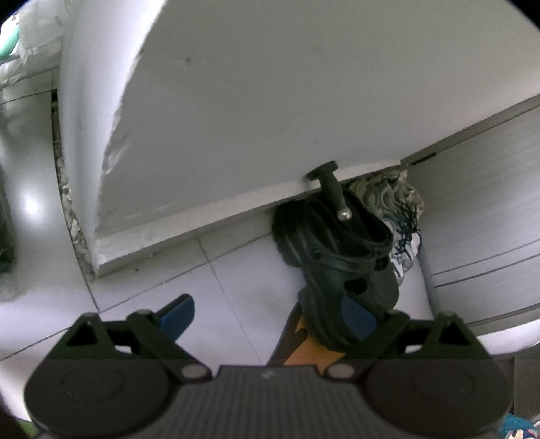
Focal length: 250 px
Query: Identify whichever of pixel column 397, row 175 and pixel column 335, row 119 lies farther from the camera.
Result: Pixel column 397, row 175
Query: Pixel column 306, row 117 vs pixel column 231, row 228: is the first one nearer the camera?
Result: Yes
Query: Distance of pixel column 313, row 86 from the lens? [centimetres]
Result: 9.9 cm
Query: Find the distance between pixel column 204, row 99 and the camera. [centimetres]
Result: 7.6 cm
